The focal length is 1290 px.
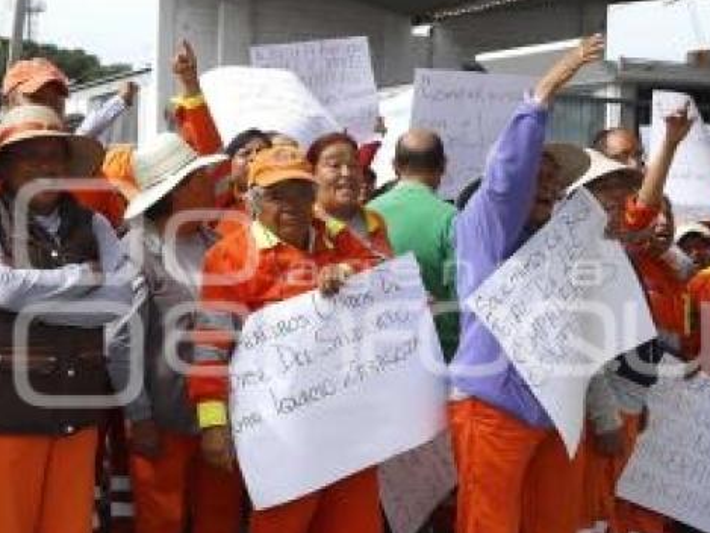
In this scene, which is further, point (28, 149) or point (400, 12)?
point (400, 12)

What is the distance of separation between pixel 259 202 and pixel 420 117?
222 centimetres

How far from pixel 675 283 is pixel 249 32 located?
16564mm

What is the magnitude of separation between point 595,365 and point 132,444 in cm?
159

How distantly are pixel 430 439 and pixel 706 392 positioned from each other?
1.32 meters

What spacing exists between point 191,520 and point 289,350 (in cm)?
108

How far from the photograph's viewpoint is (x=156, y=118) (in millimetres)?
18779

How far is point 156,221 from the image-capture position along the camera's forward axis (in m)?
4.57

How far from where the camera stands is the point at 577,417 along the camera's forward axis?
13.6ft

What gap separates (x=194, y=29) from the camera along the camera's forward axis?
20693mm

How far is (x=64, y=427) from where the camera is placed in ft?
12.6

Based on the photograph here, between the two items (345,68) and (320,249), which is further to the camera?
(345,68)

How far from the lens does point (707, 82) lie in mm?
14929

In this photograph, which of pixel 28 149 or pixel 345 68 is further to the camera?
pixel 345 68

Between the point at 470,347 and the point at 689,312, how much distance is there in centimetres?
163

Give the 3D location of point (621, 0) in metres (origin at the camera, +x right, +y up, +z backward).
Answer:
(4.26, 4.25, -20.78)

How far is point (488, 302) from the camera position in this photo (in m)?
4.07

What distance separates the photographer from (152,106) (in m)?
19.2

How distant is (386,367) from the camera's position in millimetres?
4248

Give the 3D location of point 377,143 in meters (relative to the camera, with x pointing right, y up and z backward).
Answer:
(0.11, 0.61, -6.42)

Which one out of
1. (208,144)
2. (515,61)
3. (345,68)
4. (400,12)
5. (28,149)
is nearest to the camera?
(28,149)

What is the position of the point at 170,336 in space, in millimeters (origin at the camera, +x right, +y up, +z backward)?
(-625, -238, -4335)

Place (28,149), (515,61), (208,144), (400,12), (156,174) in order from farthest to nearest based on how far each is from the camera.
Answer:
(400,12) → (515,61) → (208,144) → (156,174) → (28,149)
